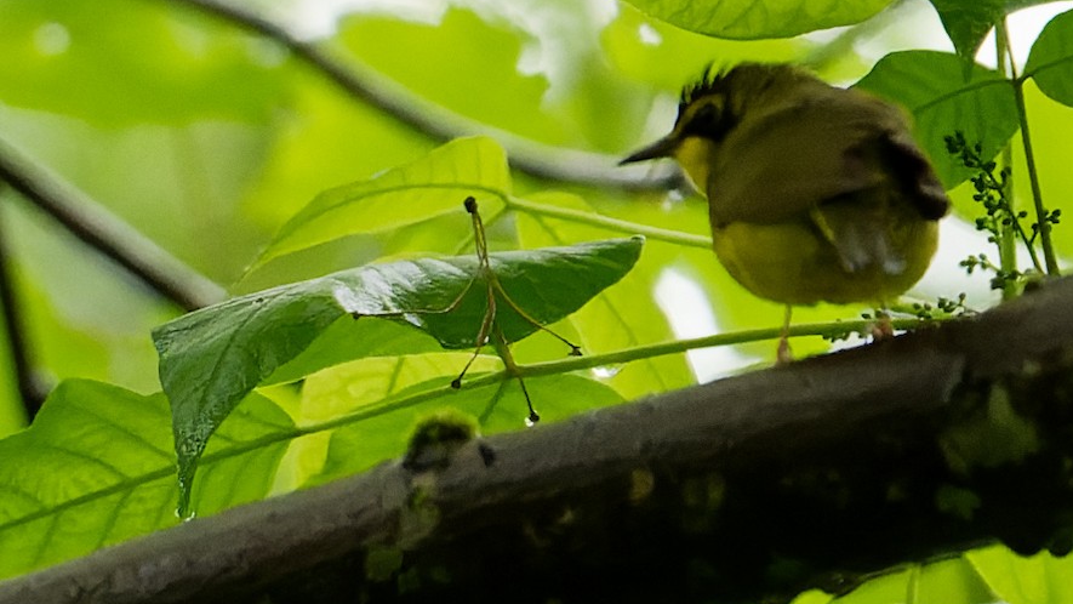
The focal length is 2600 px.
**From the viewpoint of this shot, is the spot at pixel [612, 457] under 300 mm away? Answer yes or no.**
No

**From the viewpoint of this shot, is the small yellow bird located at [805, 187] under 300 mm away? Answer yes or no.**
No

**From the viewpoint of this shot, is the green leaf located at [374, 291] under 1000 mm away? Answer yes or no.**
Yes

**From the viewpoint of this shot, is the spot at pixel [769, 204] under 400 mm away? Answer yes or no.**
No

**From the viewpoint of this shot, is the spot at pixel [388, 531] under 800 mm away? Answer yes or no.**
Yes

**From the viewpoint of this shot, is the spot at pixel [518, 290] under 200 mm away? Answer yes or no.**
No

